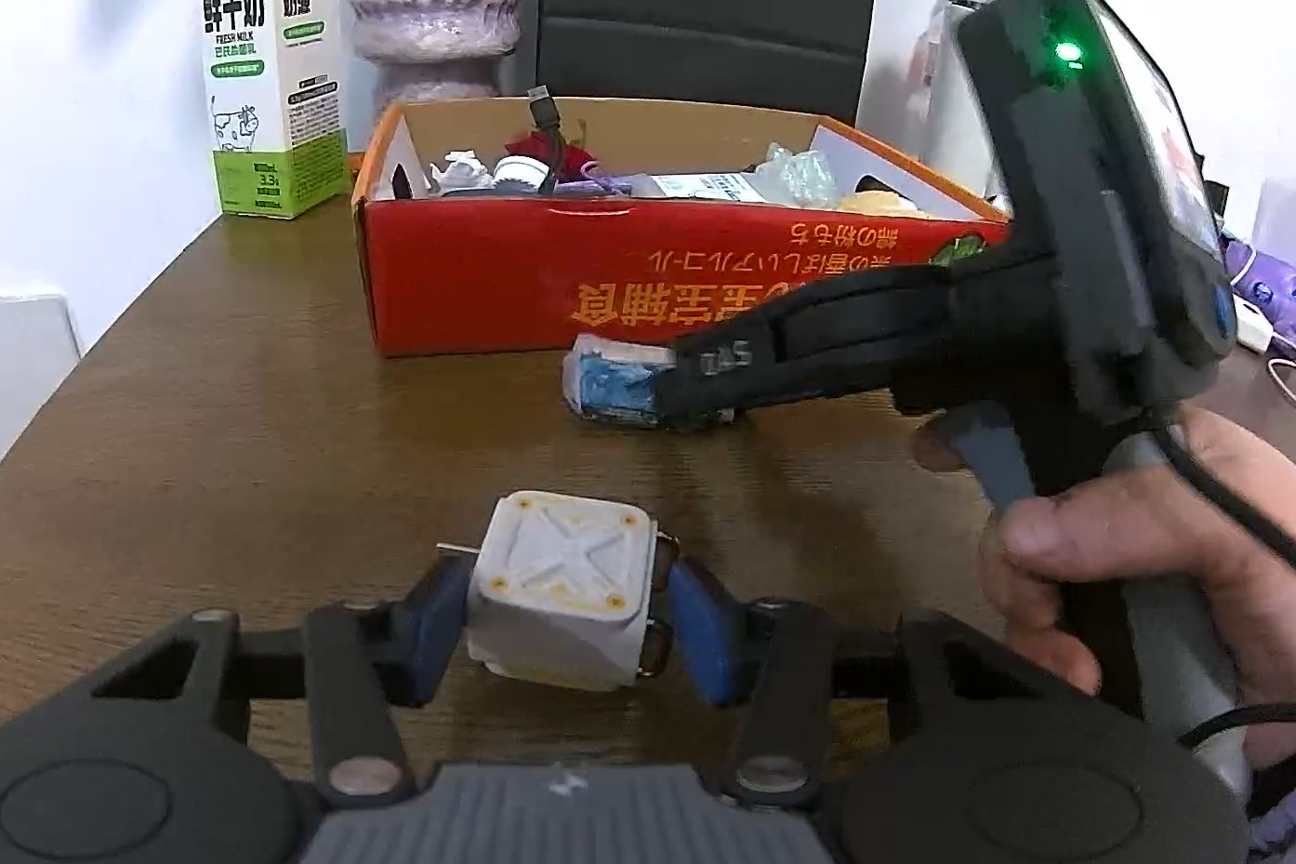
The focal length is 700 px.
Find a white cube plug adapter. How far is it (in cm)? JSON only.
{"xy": [562, 604], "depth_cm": 13.1}
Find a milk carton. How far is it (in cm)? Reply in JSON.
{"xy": [269, 58], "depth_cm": 35.8}
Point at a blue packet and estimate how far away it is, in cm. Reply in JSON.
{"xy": [611, 385], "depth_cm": 24.7}
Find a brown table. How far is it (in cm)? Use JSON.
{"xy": [225, 449], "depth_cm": 23.3}
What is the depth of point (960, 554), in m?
0.207
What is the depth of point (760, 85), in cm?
46.9
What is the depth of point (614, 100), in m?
0.445
